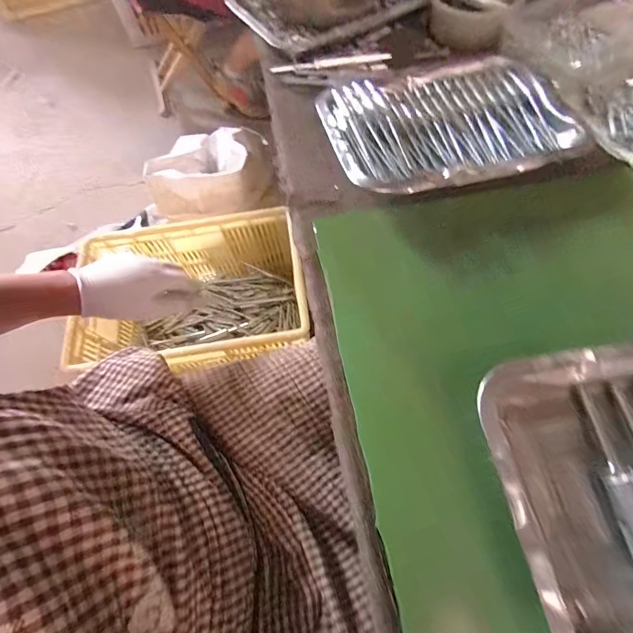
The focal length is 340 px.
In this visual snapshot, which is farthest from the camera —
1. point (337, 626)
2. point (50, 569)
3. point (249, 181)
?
point (249, 181)

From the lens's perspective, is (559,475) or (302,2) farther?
(302,2)

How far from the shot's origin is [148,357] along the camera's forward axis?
429mm

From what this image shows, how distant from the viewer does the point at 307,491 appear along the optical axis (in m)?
0.367

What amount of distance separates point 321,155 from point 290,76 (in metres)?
0.141

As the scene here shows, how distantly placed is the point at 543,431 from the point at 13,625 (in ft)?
1.030

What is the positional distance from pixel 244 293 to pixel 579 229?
2.388ft

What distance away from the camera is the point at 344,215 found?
14.28 inches

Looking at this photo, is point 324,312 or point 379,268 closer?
point 324,312

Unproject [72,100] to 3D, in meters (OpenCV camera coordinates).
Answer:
(-0.955, -0.844, 1.347)

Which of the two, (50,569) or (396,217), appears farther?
(396,217)

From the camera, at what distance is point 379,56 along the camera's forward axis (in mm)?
450

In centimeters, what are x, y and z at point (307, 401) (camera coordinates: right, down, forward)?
(-1.1, 9.8, 39.8)

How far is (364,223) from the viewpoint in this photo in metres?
0.368

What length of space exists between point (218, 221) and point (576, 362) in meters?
0.696

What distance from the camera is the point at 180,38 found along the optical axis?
3.684ft

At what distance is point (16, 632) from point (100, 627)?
0.042m

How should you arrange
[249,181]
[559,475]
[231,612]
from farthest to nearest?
[249,181] → [231,612] → [559,475]

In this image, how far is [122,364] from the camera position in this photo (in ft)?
1.391

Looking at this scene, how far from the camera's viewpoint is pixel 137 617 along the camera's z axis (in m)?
0.196

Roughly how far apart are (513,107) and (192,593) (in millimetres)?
565

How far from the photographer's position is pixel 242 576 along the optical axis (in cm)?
29.8

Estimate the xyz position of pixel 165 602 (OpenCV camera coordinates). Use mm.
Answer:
(-92, 175, 210)
